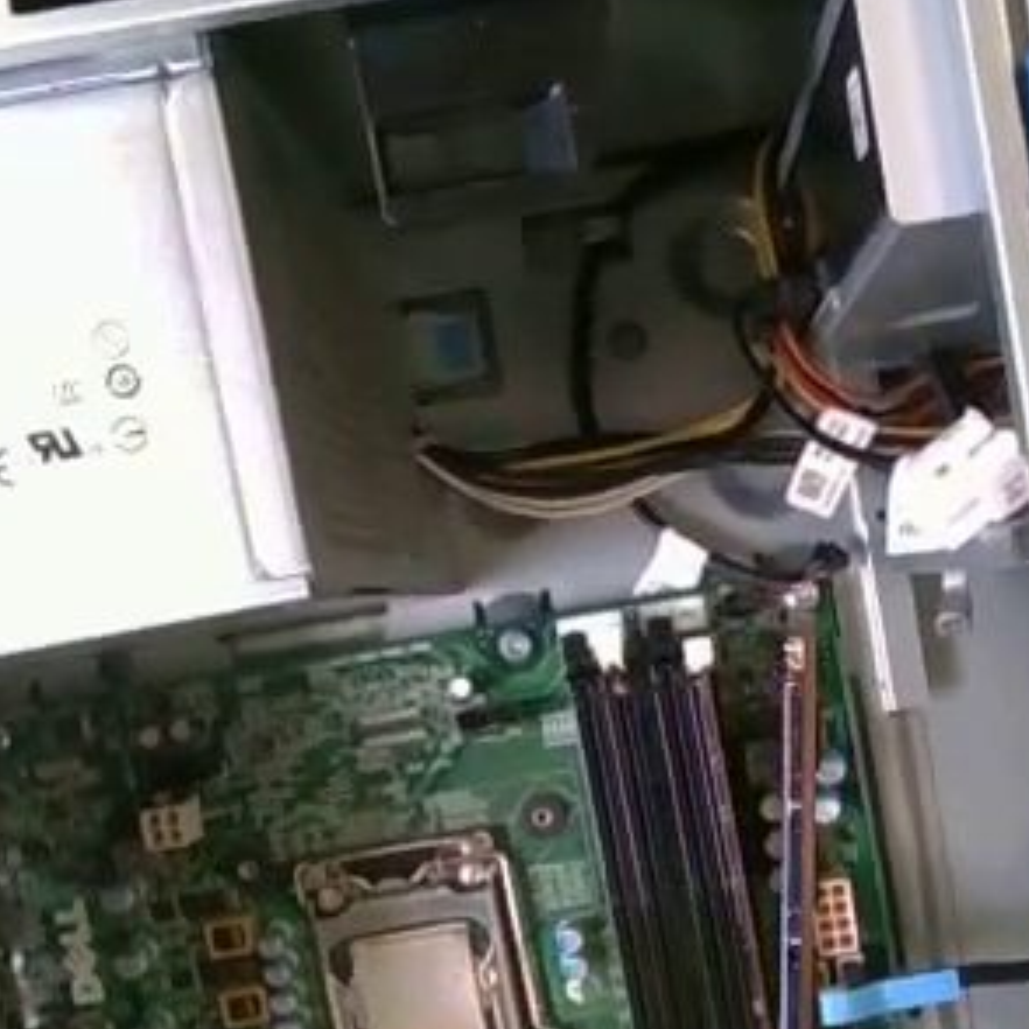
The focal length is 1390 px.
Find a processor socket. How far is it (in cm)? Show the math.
Pixel: (421, 922)
Edges: (328, 994), (530, 948)
Size in pixels = √((530 - 328)² + (994 - 948)²) = 207 px
True size ≈ 5.1 cm
Distance = focal length · true size / size in pixels = 1390 · 5.1 / 207 = 34.2 cm
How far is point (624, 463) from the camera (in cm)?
34.1
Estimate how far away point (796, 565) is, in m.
0.353
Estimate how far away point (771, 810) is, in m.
0.338
